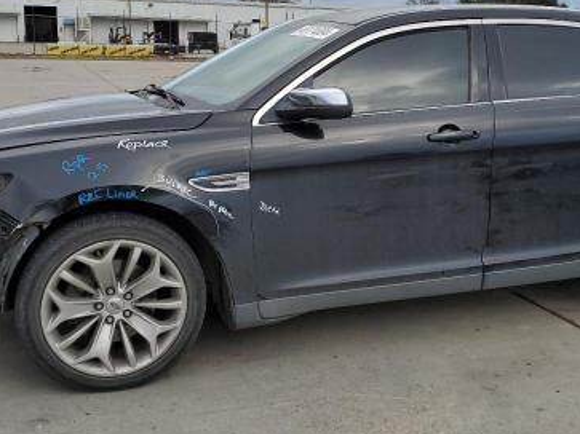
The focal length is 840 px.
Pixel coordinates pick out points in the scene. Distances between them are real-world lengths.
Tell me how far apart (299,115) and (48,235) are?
120 centimetres

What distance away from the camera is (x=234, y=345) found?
14.3ft

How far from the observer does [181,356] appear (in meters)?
3.98

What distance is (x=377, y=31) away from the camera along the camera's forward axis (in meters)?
4.10

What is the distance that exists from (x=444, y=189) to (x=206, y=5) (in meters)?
73.2

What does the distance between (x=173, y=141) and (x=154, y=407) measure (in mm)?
1158

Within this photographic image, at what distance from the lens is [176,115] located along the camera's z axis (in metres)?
3.89

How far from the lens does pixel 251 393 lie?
379 centimetres

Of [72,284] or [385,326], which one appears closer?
[72,284]

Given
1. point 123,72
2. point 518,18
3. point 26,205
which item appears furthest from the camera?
point 123,72

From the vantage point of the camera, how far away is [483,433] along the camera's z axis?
336 cm

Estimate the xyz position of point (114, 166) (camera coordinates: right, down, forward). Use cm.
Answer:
(-75, -22, 366)

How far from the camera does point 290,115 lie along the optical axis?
383cm

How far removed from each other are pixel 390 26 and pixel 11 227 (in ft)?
6.57

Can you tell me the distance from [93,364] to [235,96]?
1.38 meters

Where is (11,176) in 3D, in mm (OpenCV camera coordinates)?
(-1160, -173, 3612)

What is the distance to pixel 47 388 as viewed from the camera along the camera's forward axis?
12.7 ft

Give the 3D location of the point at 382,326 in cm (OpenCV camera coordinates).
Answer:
(51, 59, 456)

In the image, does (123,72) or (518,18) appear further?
(123,72)

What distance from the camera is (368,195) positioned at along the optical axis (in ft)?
12.9

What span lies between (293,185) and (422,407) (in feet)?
3.73

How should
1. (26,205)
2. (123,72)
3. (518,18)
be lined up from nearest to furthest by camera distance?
(26,205), (518,18), (123,72)
